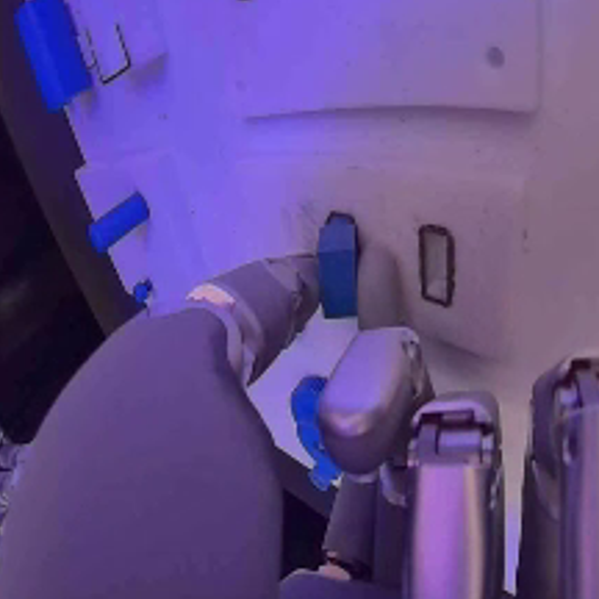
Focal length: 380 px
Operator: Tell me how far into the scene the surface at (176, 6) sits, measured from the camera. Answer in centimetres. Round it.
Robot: Around 14 centimetres.
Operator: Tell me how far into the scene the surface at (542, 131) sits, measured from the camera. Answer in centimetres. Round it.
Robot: Around 8 centimetres.
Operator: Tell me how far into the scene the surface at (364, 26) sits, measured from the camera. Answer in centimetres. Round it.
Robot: Around 9 centimetres.
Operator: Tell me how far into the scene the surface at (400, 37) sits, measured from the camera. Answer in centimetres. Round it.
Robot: Around 9 centimetres.
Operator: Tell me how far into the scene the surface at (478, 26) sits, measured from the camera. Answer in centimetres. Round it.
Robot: Around 8 centimetres.
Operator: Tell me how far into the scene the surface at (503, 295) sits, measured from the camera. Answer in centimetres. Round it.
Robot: Around 11 centimetres.
